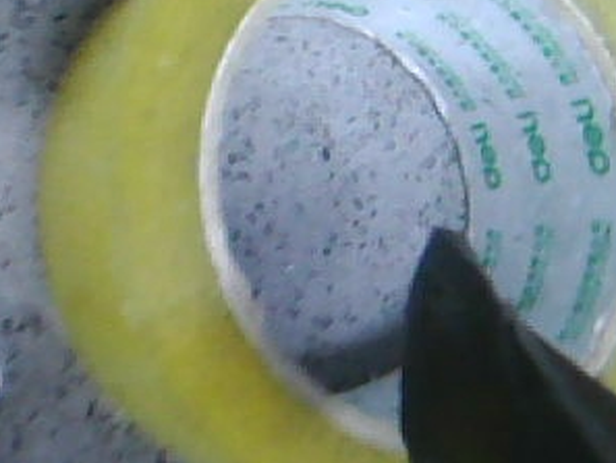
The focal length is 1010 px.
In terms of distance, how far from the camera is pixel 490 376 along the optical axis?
101 mm

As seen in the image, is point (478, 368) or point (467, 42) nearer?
point (478, 368)

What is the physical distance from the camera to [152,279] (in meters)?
0.141

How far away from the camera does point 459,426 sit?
0.107 meters

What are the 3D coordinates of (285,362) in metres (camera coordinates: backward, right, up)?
(-0.148, -0.003, -0.018)

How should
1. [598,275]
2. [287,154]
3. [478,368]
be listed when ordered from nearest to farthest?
[478,368], [598,275], [287,154]

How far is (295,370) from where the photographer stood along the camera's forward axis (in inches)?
5.84

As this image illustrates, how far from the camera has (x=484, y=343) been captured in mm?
103

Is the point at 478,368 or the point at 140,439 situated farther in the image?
the point at 140,439

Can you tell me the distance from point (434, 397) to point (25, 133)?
102mm

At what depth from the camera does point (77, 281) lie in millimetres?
155

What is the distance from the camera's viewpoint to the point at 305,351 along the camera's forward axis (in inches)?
8.10

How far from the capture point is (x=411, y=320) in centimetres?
12.0

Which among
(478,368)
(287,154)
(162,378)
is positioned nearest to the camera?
(478,368)

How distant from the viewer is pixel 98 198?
0.142 metres

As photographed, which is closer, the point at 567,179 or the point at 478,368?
the point at 478,368

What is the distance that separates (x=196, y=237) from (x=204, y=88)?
2.2 cm

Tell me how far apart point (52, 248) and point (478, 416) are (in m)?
0.091

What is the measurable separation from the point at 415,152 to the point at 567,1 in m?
0.053

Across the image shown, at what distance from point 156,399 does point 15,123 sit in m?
0.064

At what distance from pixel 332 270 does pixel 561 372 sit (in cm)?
11.7

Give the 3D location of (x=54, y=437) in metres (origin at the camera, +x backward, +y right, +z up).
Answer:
(-0.183, -0.045, -0.037)

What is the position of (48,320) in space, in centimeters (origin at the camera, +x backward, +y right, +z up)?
(-18.3, -4.7, -1.6)
